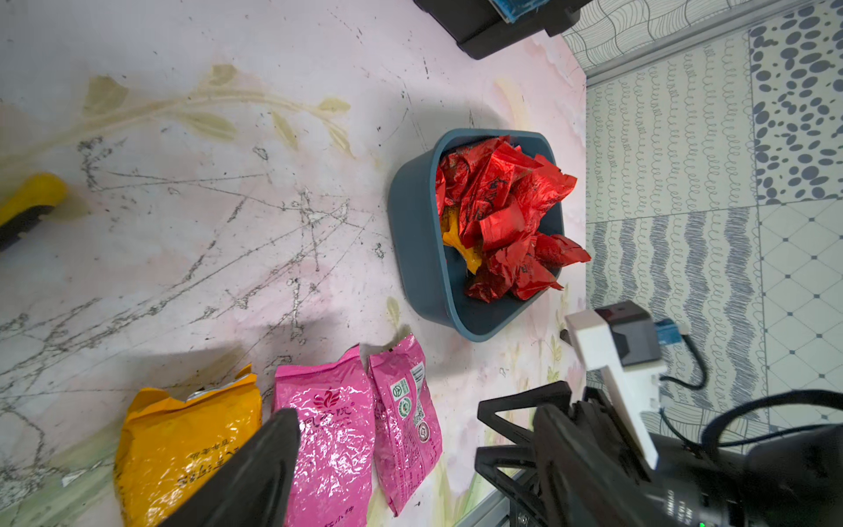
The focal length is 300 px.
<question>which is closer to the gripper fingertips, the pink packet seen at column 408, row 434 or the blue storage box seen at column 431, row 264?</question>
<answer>blue storage box</answer>
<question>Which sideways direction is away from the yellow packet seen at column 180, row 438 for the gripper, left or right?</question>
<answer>right</answer>
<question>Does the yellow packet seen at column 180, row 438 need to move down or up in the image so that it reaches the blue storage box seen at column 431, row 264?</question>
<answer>up</answer>
